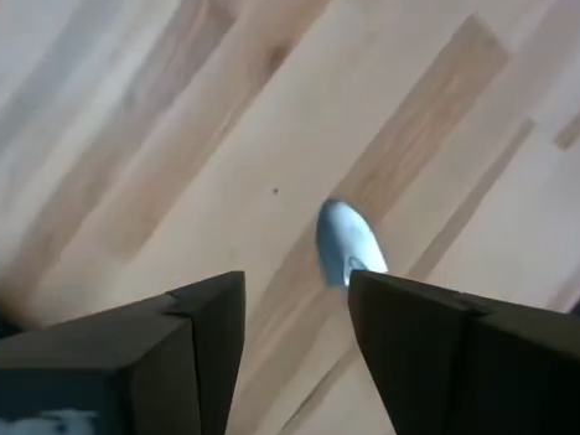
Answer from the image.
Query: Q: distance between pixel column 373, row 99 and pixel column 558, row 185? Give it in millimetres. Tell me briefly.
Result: roughly 184 millimetres
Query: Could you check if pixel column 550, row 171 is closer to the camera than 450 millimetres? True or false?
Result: true
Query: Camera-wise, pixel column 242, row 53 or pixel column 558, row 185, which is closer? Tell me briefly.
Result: Going with pixel column 242, row 53.
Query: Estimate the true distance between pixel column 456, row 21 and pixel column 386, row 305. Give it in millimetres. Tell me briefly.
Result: Estimated: 315 millimetres.
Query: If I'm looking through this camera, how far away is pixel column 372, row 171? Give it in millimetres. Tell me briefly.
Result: About 327 millimetres from the camera.
